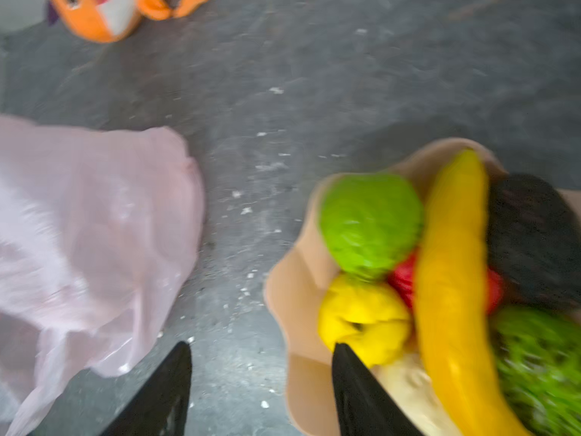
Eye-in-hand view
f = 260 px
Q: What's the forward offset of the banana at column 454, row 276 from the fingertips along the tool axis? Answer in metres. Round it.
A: about 0.06 metres
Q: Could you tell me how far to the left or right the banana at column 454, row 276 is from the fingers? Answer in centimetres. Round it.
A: 11 centimetres to the right
